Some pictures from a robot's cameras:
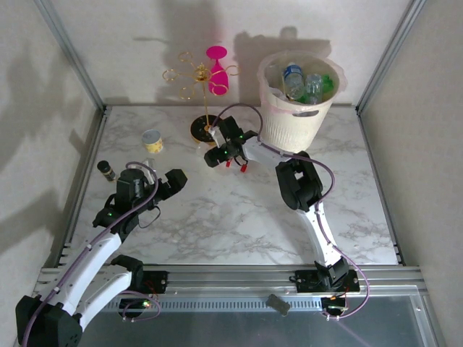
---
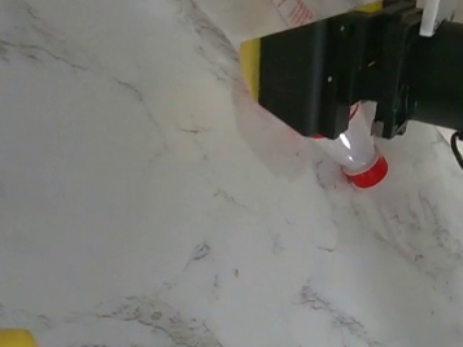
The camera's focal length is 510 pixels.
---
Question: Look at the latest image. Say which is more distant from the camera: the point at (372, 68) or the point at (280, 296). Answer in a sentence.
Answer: Out of the point at (372, 68) and the point at (280, 296), the one further from the camera is the point at (280, 296).

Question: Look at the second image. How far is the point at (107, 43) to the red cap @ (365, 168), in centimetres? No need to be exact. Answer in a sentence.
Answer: The straight-line distance between the point at (107, 43) and the red cap @ (365, 168) is 19 cm.

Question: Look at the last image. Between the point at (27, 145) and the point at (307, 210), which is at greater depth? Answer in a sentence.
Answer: Between the point at (307, 210) and the point at (27, 145), the one that lies farther from the camera is the point at (307, 210).

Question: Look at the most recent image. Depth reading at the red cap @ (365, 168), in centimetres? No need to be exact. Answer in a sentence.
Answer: Relative to the camera, the red cap @ (365, 168) sits at a depth of 36 cm.

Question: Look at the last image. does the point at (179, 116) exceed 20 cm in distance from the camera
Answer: Yes.

